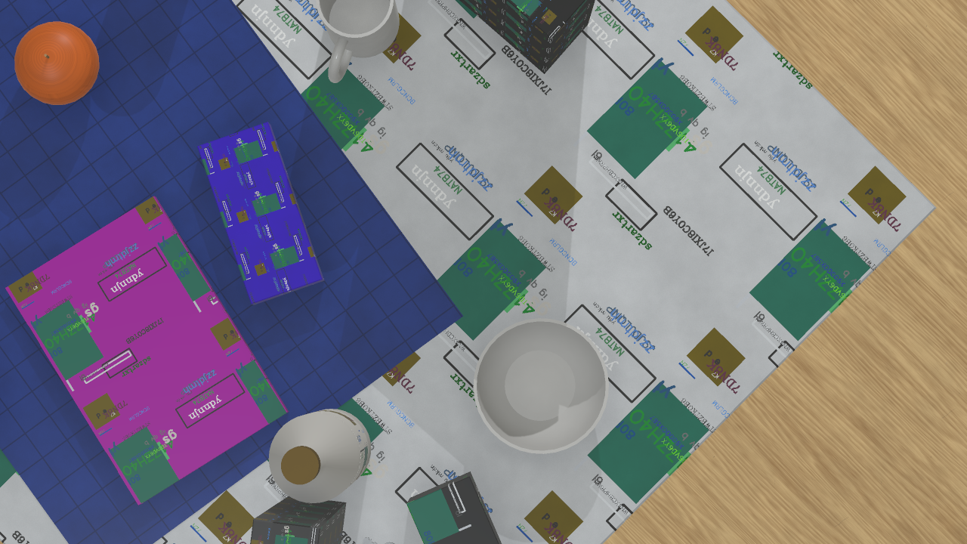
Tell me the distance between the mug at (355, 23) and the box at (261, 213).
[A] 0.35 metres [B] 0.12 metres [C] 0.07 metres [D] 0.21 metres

[D] 0.21 metres

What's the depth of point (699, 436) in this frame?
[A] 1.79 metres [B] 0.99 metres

[A] 1.79 metres

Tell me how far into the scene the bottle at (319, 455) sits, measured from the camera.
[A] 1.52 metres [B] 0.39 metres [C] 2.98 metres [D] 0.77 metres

[A] 1.52 metres

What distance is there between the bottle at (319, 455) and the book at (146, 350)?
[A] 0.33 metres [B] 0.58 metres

[A] 0.33 metres

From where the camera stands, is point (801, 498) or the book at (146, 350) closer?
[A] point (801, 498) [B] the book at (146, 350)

[B] the book at (146, 350)

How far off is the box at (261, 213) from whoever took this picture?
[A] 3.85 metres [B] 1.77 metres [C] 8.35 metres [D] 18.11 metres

[B] 1.77 metres

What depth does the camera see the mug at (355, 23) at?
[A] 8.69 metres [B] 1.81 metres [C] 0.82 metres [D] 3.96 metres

[B] 1.81 metres

